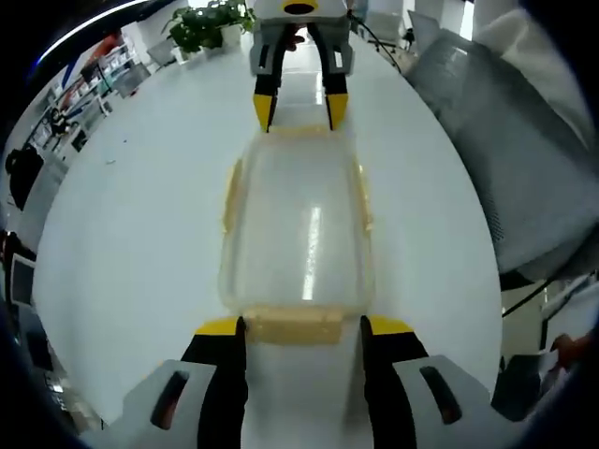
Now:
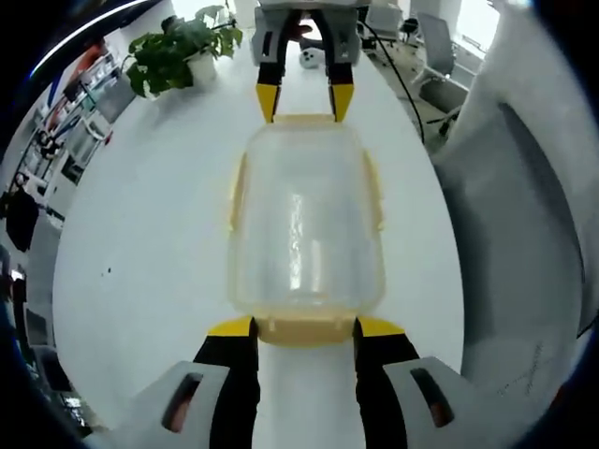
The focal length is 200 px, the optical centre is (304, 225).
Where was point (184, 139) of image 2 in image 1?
[215, 69]
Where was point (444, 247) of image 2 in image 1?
[414, 102]
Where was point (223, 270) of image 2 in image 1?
[239, 101]
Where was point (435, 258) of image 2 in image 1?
[408, 103]
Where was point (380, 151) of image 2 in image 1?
[361, 66]
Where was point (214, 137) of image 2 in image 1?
[241, 64]
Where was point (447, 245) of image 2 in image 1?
[417, 102]
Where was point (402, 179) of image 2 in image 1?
[377, 75]
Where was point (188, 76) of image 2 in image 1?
[219, 38]
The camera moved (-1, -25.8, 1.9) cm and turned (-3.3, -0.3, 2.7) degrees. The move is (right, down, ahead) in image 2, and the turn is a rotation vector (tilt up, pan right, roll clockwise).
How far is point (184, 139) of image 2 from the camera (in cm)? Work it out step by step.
Match in image 1: (215, 69)
Lens distortion: too large to triangulate
Depth ≈ 33.8 cm
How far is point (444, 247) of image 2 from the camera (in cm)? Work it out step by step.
Match in image 1: (414, 102)
Lens distortion: too large to triangulate
Depth ≈ 21.6 cm
